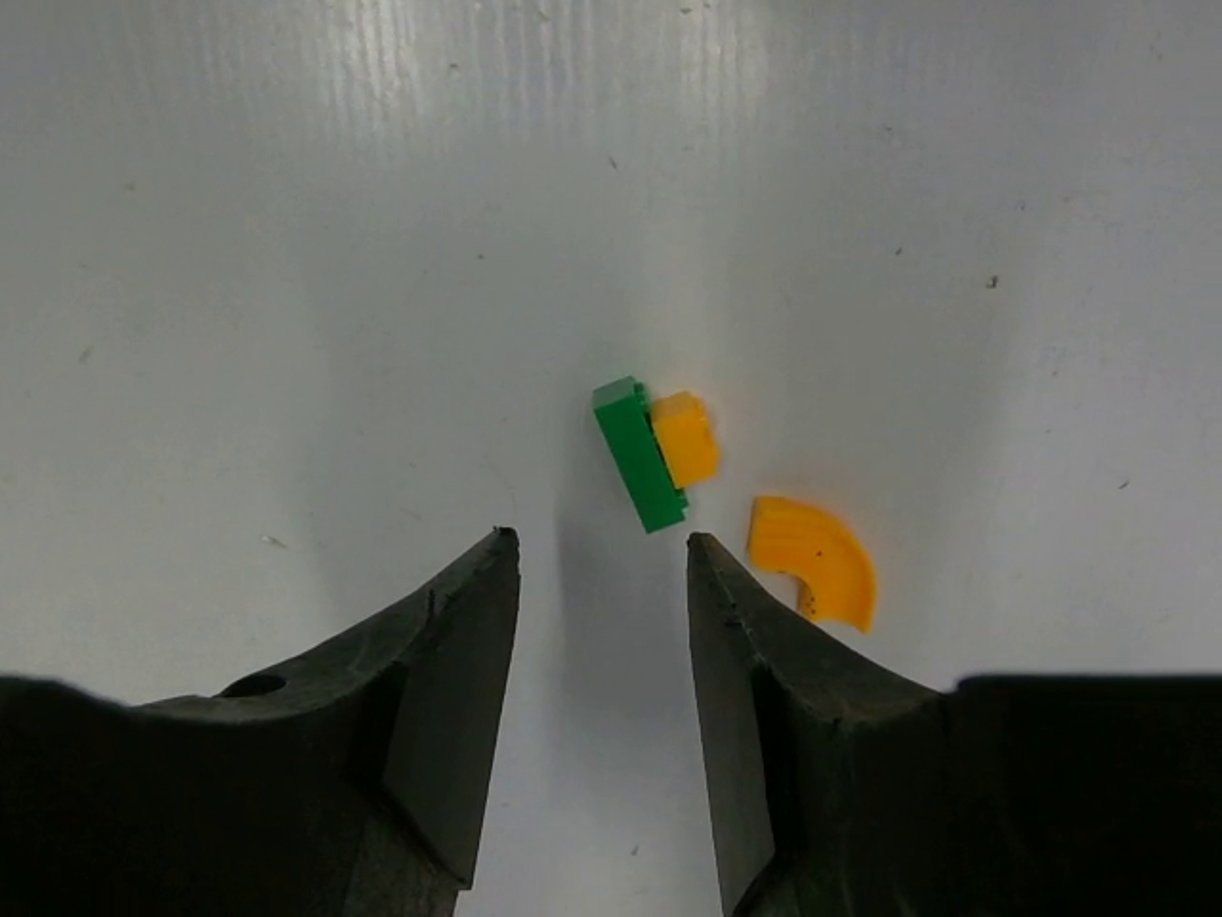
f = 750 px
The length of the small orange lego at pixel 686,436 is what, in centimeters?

2.0

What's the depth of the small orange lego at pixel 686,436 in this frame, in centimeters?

16.2

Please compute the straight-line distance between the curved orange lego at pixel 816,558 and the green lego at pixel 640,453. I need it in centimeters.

5.3

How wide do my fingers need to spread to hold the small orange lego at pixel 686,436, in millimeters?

13

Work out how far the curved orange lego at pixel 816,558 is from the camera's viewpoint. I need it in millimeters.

181

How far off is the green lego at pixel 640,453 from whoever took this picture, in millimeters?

162

